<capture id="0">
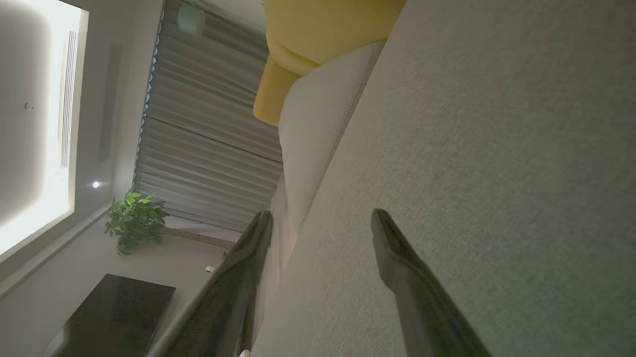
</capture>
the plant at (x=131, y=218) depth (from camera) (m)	3.02
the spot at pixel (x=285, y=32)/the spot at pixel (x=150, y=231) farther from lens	spot at pixel (x=150, y=231)
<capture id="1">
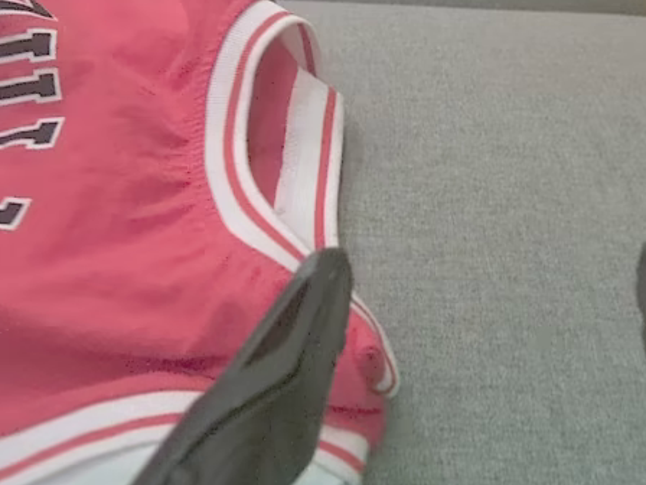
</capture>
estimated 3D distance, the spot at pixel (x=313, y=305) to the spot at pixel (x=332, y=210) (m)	0.16
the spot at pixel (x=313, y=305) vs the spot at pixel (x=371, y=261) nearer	spot at pixel (x=313, y=305)
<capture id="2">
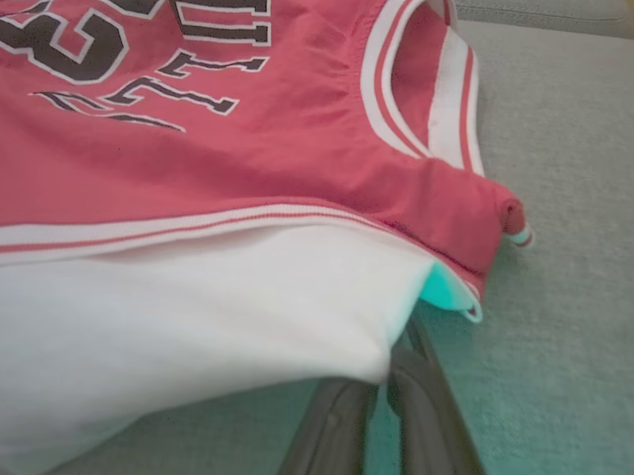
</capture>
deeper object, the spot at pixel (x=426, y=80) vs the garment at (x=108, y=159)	spot at pixel (x=426, y=80)
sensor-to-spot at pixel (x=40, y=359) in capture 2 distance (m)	0.10
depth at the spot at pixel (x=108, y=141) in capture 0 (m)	3.09
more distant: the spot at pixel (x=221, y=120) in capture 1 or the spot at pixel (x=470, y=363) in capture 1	spot at pixel (x=221, y=120) in capture 1
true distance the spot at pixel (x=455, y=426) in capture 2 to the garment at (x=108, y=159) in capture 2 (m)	0.15
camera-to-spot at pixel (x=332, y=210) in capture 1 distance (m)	0.25
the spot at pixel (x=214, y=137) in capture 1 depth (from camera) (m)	0.25
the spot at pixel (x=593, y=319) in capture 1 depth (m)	0.22
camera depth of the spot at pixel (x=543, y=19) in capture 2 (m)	0.42
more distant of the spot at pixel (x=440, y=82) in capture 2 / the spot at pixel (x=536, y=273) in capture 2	spot at pixel (x=440, y=82) in capture 2
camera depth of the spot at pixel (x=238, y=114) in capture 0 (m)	3.48
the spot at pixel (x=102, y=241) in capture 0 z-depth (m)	2.92
